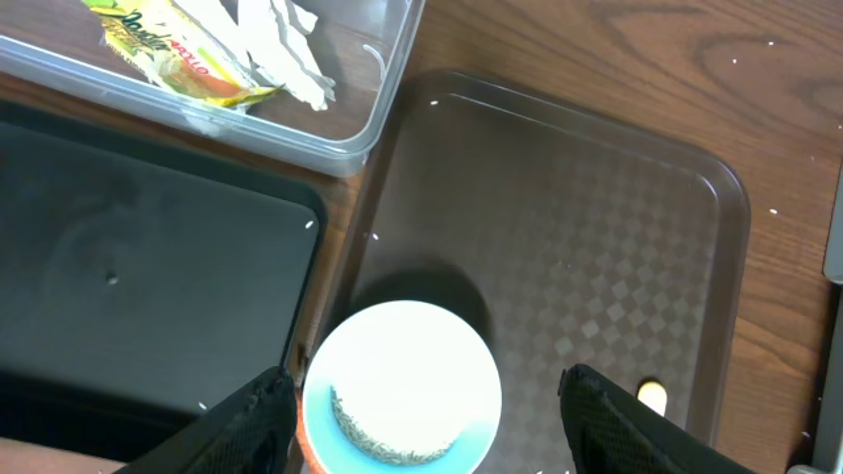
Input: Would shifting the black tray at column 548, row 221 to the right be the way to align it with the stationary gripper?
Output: no
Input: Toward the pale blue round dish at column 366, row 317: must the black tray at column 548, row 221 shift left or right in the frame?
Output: left
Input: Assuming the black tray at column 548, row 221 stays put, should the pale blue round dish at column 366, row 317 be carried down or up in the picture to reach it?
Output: up
